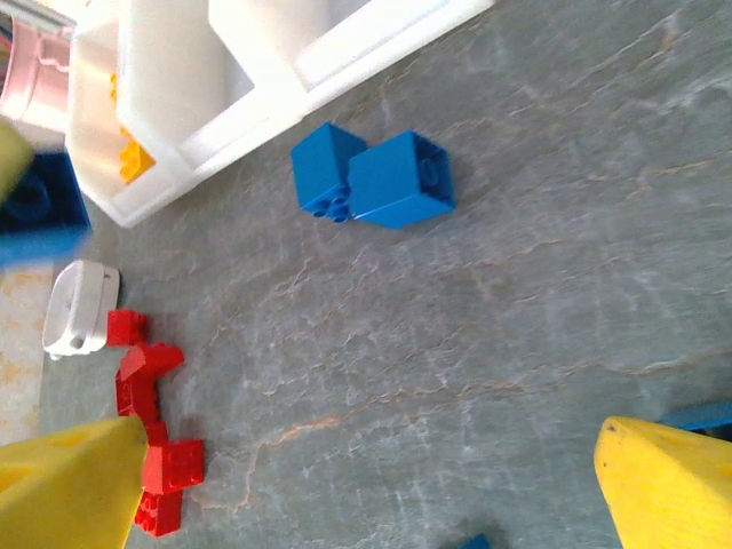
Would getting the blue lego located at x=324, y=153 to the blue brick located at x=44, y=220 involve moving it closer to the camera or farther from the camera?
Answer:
closer
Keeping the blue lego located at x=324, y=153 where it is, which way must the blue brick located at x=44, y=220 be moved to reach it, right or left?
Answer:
right
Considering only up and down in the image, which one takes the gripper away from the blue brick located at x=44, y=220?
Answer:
down
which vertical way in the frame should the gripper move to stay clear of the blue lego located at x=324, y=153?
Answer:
down
